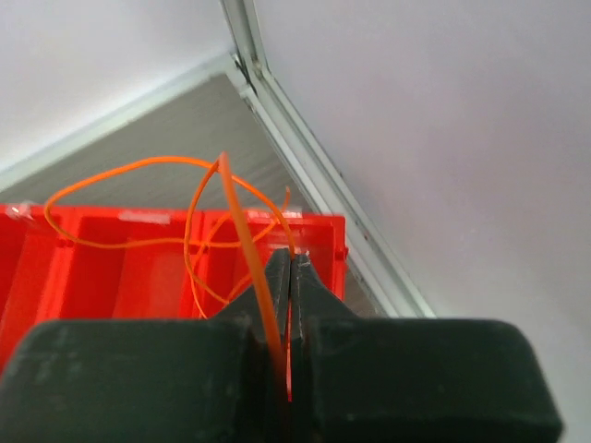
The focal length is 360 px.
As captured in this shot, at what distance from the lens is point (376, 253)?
1.347 ft

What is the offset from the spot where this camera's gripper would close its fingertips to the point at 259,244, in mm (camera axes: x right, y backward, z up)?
(-36, -217, -5)

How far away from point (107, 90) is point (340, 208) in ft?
1.009

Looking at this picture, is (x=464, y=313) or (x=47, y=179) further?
(x=47, y=179)

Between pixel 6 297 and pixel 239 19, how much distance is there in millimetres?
392

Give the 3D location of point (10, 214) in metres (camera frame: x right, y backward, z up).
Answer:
(-0.258, -0.322, 0.006)

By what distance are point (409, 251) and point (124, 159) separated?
13.21 inches

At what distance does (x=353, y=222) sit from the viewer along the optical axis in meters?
0.424

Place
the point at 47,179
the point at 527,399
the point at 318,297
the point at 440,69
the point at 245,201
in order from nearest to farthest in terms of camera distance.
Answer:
the point at 527,399 < the point at 318,297 < the point at 440,69 < the point at 245,201 < the point at 47,179

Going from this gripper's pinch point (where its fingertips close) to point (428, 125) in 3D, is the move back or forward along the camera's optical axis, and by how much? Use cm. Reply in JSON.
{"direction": "forward", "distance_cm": 6.2}

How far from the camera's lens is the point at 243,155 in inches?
16.13

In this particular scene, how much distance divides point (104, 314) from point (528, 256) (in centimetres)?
35.9

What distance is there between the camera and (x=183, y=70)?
1.483 feet

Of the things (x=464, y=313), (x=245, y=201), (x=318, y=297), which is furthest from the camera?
(x=245, y=201)

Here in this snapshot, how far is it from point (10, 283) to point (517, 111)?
1.540 feet

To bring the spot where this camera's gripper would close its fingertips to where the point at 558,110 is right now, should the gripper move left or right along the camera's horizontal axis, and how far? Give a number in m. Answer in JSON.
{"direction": "right", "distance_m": 0.097}

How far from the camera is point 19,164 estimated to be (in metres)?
0.434

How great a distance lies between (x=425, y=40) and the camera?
0.173 m

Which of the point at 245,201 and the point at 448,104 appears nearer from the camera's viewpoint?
the point at 448,104

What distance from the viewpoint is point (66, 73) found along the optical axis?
38.0cm

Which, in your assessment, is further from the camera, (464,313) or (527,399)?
(464,313)

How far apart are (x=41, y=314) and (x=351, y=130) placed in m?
0.305

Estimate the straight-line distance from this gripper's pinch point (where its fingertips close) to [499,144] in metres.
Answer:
0.111

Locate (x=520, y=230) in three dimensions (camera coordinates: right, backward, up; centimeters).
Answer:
(11.5, -18.4, -0.5)

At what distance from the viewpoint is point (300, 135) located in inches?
17.81

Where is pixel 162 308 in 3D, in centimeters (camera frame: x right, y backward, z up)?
(-13.5, -36.3, -8.8)

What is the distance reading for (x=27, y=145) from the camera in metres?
0.427
